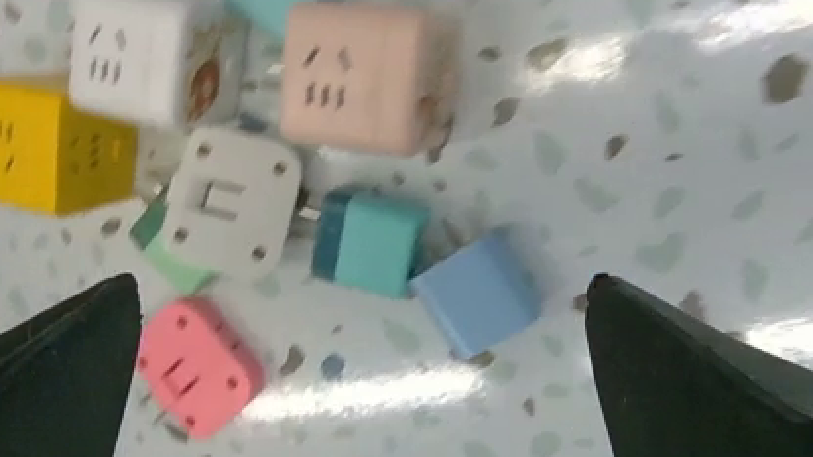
1. With a barrier placed midway between the yellow cube at pixel [48, 142] and the blue cube at pixel [477, 290], which side of it in the image, left or right, would the arm reach to grab the blue cube at pixel [477, 290]?
right
2. If every pixel's x is replaced by the image width minus x, which side of the yellow cube at pixel [48, 142] does the teal plug land on, right or left?
left
3. After turning this image a quarter turn counterclockwise, is the teal plug above or below the off-white cube at pixel [235, 199]?
above
4. Suppose this picture is shown in an ordinary, unmirrored preview. Does the off-white cube at pixel [235, 199] appear on the right or left side of the beige cube at pixel [357, 75]?
left
5. If the beige cube at pixel [357, 75] were pushed straight away from the pink cube at pixel [195, 367], which way would it move from the camera's view, left or right?
right
